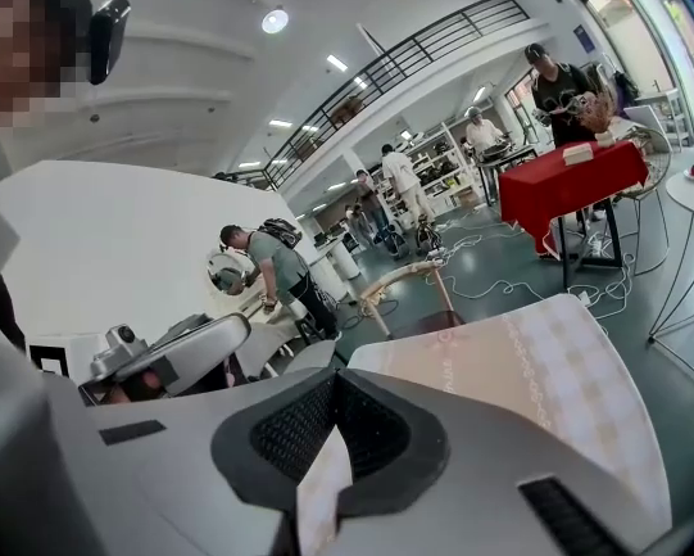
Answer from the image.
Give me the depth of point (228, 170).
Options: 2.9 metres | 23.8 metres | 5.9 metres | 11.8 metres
5.9 metres

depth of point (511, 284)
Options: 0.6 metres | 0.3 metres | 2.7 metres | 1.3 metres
1.3 metres

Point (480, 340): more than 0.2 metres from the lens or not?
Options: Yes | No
Yes

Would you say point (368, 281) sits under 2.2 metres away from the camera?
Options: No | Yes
No

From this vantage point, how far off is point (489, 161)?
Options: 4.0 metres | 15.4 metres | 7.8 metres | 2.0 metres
2.0 metres

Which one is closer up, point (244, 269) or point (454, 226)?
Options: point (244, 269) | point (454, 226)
point (244, 269)

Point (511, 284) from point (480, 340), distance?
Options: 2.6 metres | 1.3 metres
1.3 metres

